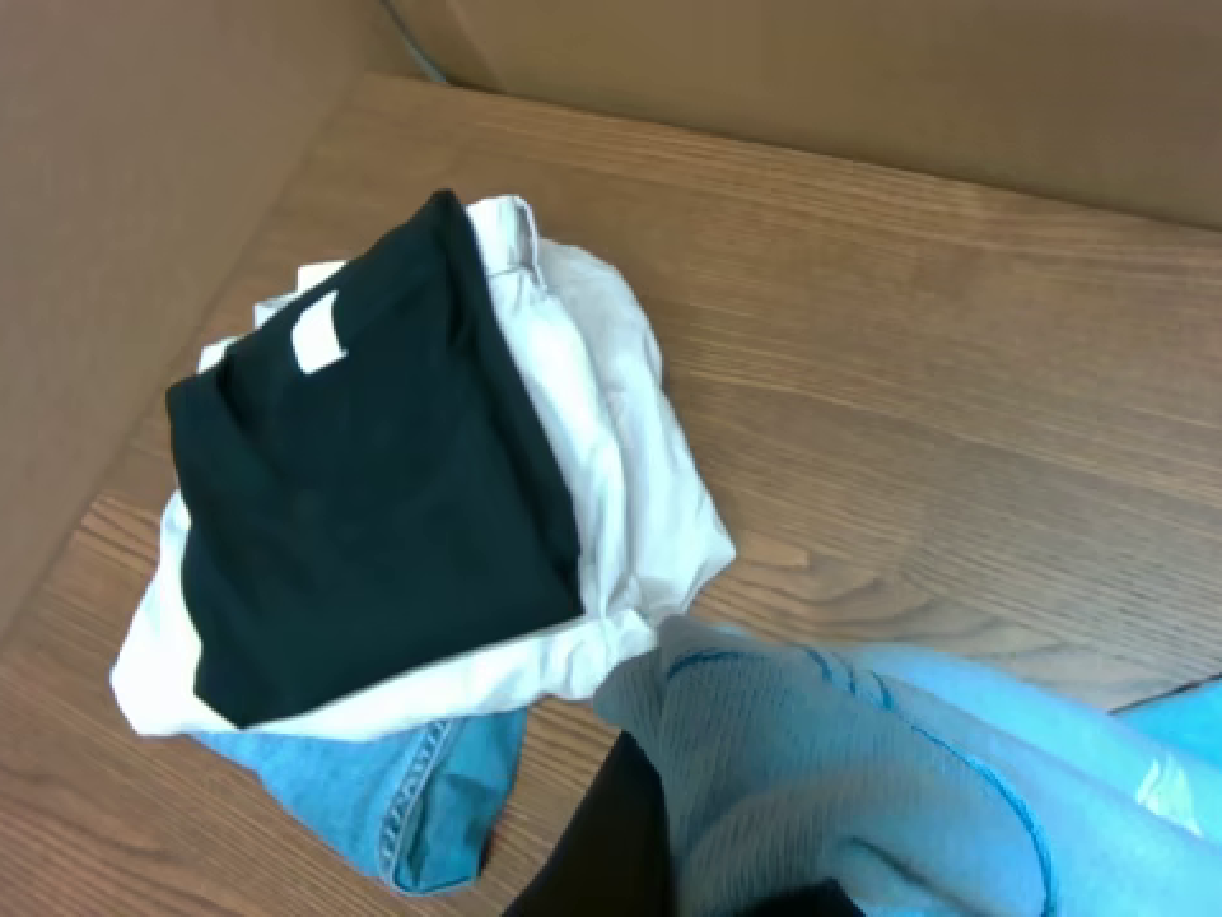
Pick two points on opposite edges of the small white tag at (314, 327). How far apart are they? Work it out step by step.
Physical size ≈ 3.2 cm
Edges: (312, 304), (320, 367)
Size in pixels = √((320 - 312)² + (367 - 304)²) = 64 px
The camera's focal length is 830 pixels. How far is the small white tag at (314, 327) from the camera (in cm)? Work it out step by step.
Depth = focal length × physical size / size in pixels = 830 × 3.2 / 64 = 41.5 cm
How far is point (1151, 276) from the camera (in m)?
0.466
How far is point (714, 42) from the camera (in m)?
0.495
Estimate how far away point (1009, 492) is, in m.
0.438
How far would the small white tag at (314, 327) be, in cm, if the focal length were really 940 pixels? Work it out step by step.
Depth = focal length × physical size / size in pixels = 940 × 3.2 / 64 = 47.0 cm
